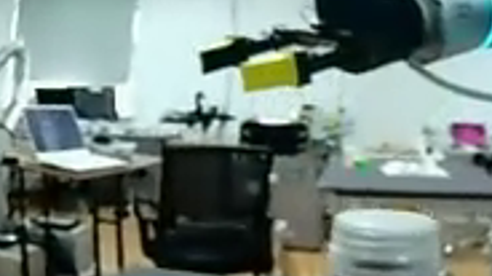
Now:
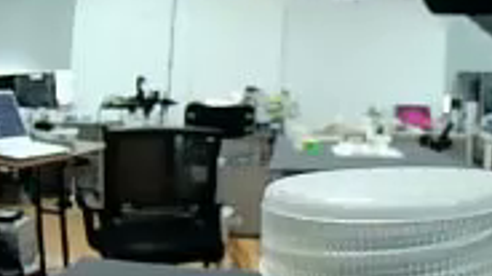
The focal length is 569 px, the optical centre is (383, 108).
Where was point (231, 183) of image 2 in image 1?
[283, 198]
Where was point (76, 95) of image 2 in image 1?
[135, 108]
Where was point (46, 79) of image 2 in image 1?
[106, 92]
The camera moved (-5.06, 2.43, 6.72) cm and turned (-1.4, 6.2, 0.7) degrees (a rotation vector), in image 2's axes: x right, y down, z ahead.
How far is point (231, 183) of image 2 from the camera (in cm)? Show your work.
In image 1: (283, 198)
Lens distortion: too large to triangulate
Estimated depth: about 260.8 cm
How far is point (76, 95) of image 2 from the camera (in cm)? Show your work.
In image 1: (135, 108)
Lens distortion: too large to triangulate
Estimated depth: about 333.6 cm
